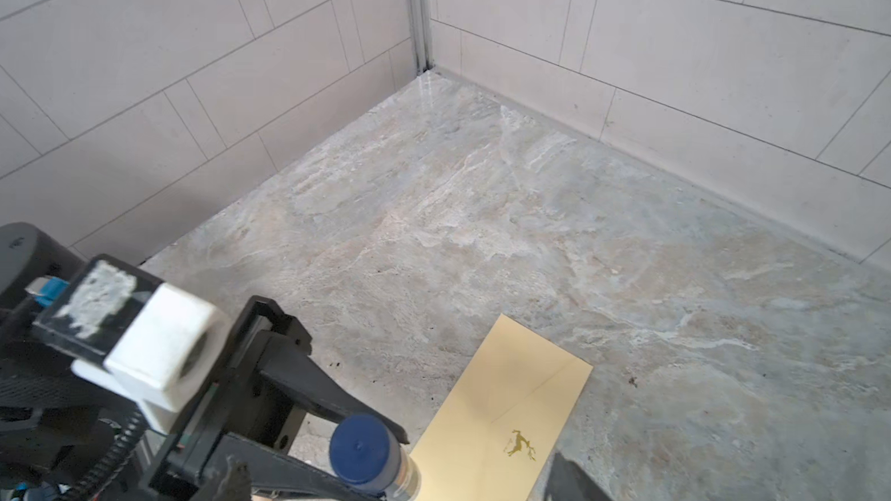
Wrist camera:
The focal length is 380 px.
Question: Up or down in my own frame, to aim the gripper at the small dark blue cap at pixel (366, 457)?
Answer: down

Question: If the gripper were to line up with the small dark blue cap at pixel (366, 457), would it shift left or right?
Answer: left

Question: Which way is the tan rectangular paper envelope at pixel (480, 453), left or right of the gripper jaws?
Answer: right

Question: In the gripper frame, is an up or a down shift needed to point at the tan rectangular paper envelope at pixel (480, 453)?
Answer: down

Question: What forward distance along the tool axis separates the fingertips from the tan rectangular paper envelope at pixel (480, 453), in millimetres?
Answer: ~202mm

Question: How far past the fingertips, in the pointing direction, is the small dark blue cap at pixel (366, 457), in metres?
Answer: ~0.042m

